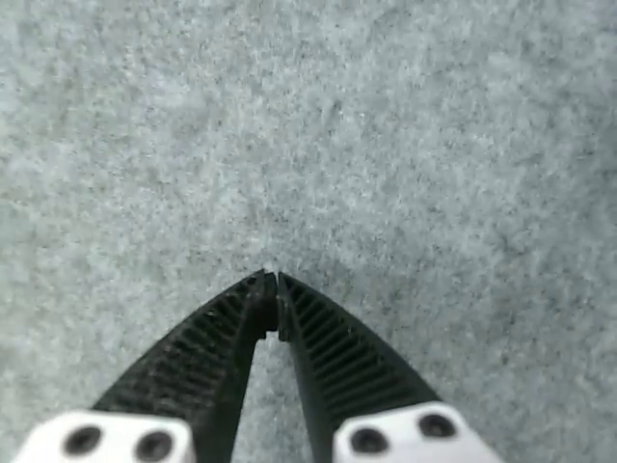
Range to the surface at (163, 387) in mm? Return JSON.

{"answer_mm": 87}

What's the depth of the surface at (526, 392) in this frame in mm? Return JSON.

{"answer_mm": 133}

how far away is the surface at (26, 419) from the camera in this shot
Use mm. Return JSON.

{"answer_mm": 139}

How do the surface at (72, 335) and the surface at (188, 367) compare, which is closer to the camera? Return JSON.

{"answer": "surface at (188, 367)"}

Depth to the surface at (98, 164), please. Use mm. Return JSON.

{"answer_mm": 142}

